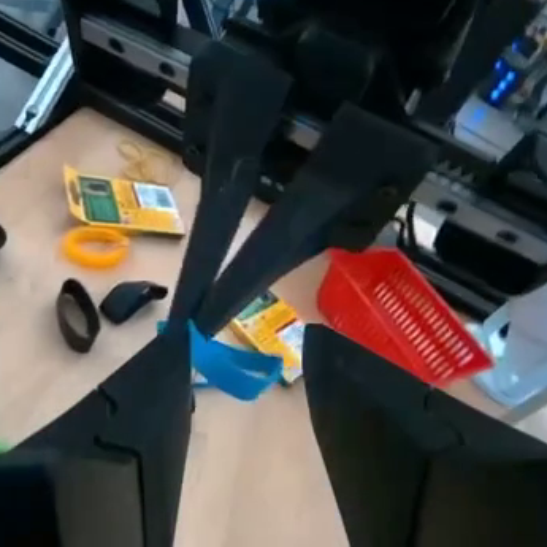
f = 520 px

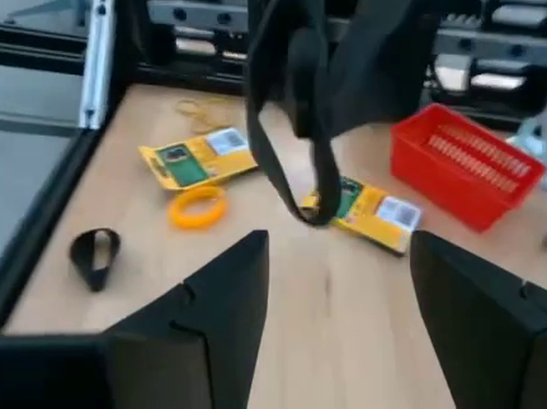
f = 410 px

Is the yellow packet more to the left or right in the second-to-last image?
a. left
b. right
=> a
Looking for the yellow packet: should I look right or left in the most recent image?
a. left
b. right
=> b
